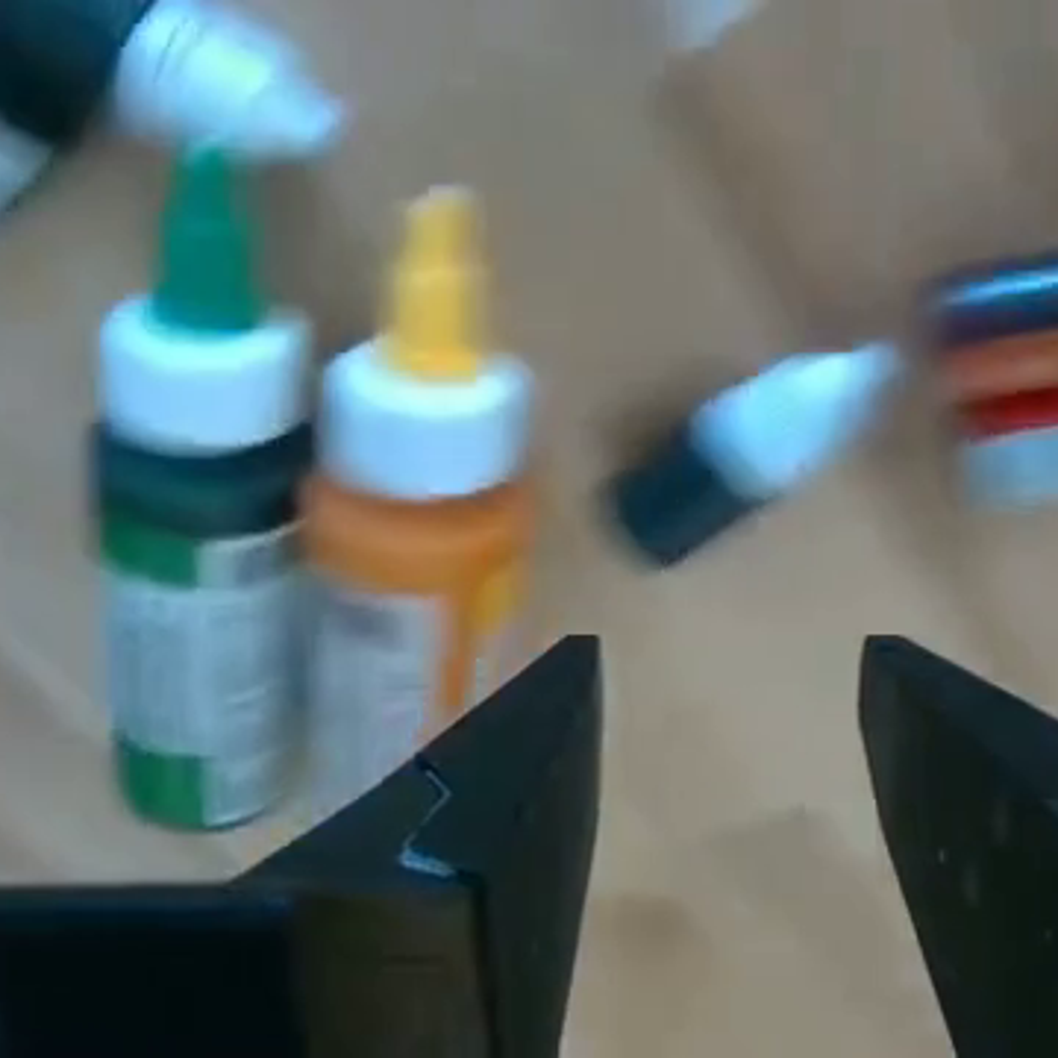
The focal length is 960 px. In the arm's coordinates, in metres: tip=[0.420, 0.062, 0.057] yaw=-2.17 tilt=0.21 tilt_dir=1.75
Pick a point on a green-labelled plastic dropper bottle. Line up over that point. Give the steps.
Green-labelled plastic dropper bottle: pixel (189, 559)
Where the gripper would land: (776, 493)
Error right in the picture ≈ -0.088 m
Error up in the picture ≈ -0.007 m
Picture right, in the arm's axes = (cos(yaw), sin(yaw)) = (cos(-2.17), sin(-2.17)) = (-0.564, -0.826)
Picture up, in the arm's axes = (-sin(yaw), cos(yaw)) = (0.826, -0.564)
Move = error right · picture right + error up · picture up = -0.088 · (-0.564, -0.826) + (-0.007) · (0.826, -0.564) = (0.044, 0.077) m
New position = tip + move = (0.420, 0.062) + (0.044, 0.077) = (0.464, 0.139) m
Length of the move = √(0.044² + 0.077²) = 0.089 m
Lined up before moving (within 0.02 m)? 0.089 ≥ 0.02, so no
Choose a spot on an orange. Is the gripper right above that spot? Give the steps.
Orange: pixel (407, 545)
Where the gripper would land: (776, 493)
Error right in the picture ≈ -0.054 m
Error up in the picture ≈ -0.004 m
Picture right, in the arm's axes = (cos(yaw), sin(yaw)) = (cos(-2.17), sin(-2.17)) = (-0.564, -0.826)
Picture up, in the arm's axes = (-sin(yaw), cos(yaw)) = (0.826, -0.564)
Move = error right · picture right + error up · picture up = -0.054 · (-0.564, -0.826) + (-0.004) · (0.826, -0.564) = (0.027, 0.047) m
New position = tip + move = (0.420, 0.062) + (0.027, 0.047) = (0.447, 0.109) m
Length of the move = √(0.027² + 0.047²) = 0.054 m
Lined up (within 0.02 m)? 0.054 ≥ 0.02, so no
